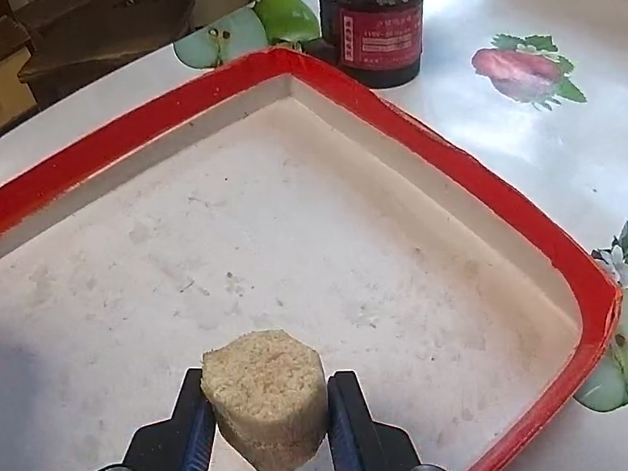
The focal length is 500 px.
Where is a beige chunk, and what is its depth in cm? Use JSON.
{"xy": [265, 384], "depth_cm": 10.3}
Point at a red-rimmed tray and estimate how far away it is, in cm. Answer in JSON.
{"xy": [373, 237], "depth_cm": 19.6}
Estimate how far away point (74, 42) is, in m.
1.017
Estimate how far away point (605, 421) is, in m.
0.138
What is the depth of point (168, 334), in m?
0.183
